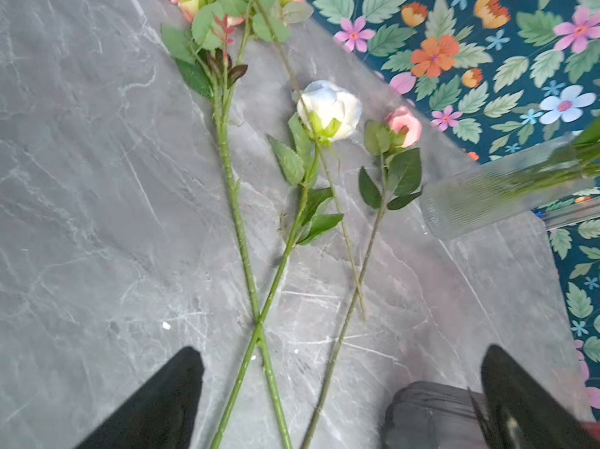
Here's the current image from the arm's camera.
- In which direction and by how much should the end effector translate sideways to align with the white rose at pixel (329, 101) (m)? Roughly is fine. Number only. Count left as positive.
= 0.02
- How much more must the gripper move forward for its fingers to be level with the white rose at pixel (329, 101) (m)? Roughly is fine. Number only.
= 0.28
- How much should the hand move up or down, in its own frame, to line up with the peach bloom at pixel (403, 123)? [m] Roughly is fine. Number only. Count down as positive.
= 0.05
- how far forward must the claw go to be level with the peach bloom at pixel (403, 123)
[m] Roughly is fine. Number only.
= 0.38
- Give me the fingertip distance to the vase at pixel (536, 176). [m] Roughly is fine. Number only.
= 0.38
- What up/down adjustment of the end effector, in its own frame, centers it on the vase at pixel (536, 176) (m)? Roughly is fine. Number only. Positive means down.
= 0.09
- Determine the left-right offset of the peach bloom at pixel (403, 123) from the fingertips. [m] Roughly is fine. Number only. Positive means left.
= -0.08
